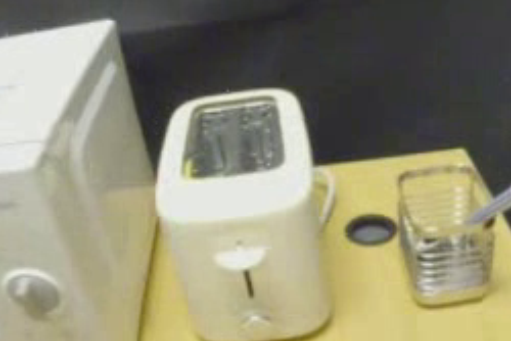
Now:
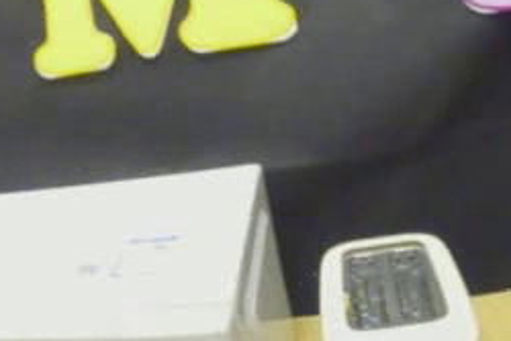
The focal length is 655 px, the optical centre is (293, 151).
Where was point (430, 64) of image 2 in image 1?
out of view
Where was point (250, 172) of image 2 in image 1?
[103, 25]
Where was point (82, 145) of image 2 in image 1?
out of view
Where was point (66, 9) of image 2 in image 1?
out of view
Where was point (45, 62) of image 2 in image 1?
out of view
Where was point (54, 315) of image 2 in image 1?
out of view
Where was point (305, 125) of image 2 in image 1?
out of view
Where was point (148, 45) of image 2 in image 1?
out of view
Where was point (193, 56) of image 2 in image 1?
out of view
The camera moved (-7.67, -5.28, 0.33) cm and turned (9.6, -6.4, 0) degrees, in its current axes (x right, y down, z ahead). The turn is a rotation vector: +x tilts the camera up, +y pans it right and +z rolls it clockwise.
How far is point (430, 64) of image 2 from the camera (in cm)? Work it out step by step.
In image 1: out of view, so can't triangulate
Depth by eye ≈ 81.5 cm
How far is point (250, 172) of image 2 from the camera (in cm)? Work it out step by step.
In image 1: (103, 25)
Lens distortion: too large to triangulate
Depth by eye ≈ 65.0 cm
